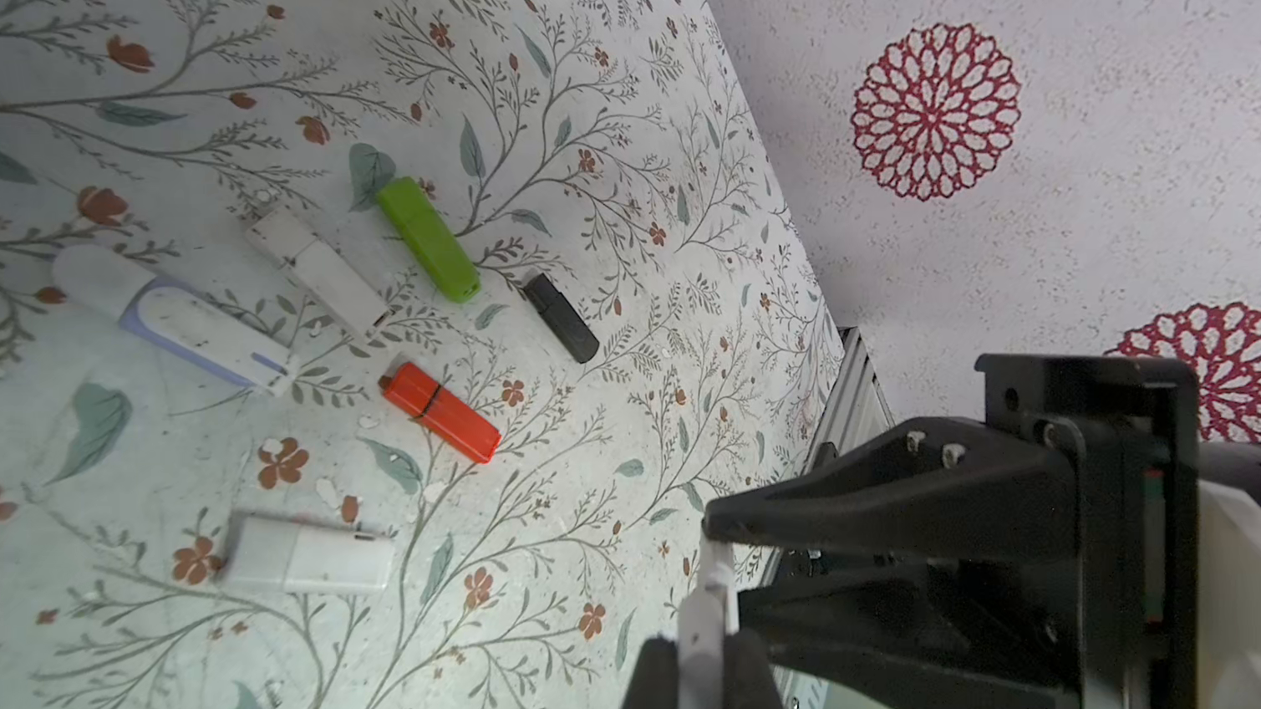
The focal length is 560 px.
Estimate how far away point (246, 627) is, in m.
0.195
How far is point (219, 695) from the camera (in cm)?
18.6
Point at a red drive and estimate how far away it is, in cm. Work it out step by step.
Position in the image: (415, 390)
Opposite edges: (393, 375), (494, 449)
Apparent span = √((494 - 393)² + (449 - 375)²) = 125 px
Physical span ≈ 5.6 cm
Distance from the camera = focal length · physical span / apparent span = 560 · 5.6 / 125 = 25.1 cm
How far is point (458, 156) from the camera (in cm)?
30.6
